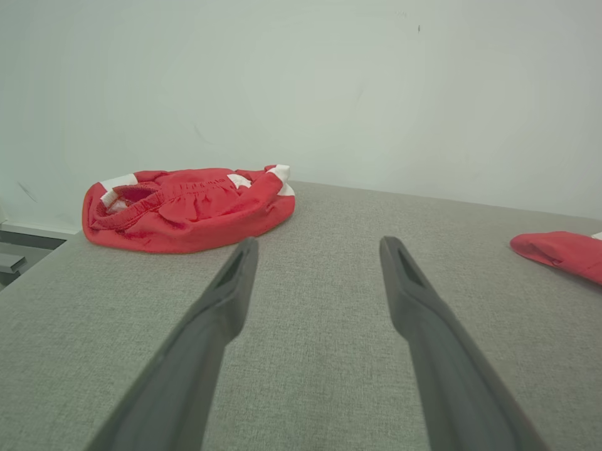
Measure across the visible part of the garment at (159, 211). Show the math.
Physical size ~ 24.4 cm
Edge pixels: (82, 215), (294, 206)
Apparent size = sqrt((294 - 82)**2 + (215 - 206)**2) = 212 px
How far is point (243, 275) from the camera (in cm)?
9.2
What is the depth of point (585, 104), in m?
0.552
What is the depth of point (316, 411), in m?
0.193
